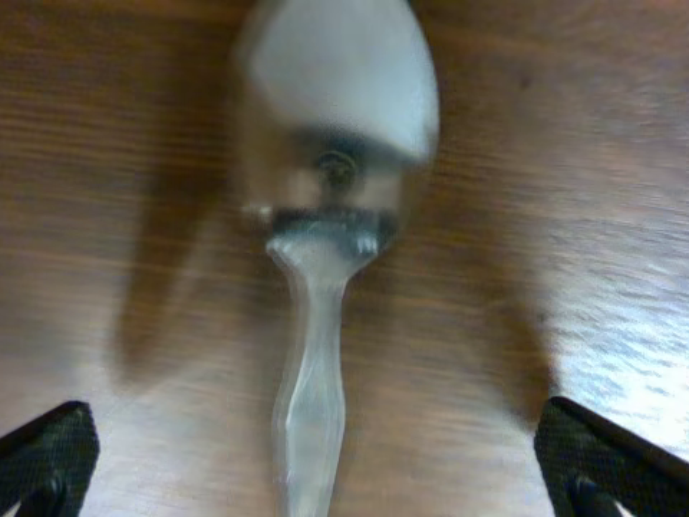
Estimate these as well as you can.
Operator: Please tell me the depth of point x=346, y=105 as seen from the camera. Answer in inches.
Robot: 3in
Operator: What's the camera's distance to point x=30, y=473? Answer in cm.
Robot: 7cm
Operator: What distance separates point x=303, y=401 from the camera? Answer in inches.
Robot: 4in
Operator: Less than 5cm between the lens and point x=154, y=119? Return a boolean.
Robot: false
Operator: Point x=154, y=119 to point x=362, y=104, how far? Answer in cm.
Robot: 3cm
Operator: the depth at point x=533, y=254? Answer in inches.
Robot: 3in
